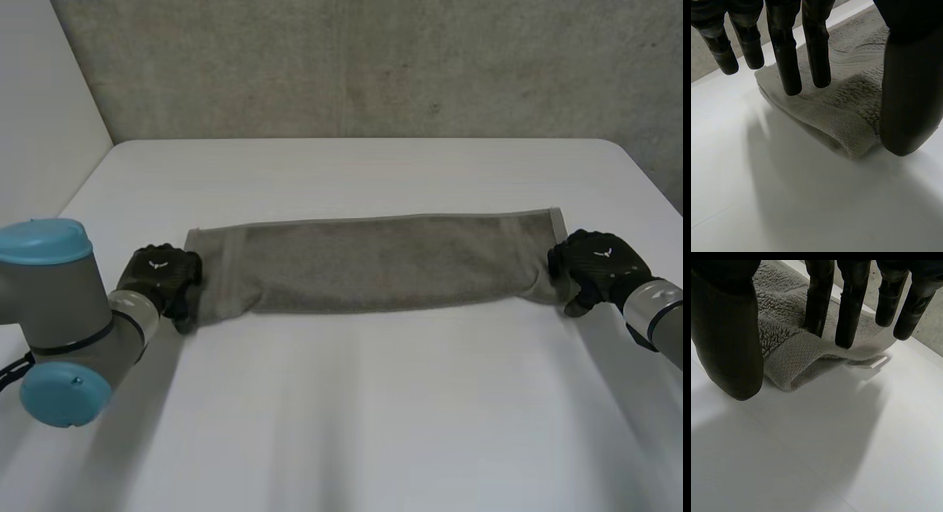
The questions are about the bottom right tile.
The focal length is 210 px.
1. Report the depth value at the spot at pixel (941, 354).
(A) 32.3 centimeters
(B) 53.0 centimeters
(B)
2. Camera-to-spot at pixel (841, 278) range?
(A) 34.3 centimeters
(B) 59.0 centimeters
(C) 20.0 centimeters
(B)
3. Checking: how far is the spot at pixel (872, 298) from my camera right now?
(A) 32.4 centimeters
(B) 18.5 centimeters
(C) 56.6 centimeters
(C)
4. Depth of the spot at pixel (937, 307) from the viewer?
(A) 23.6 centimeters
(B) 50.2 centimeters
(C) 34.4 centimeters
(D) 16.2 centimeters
(B)
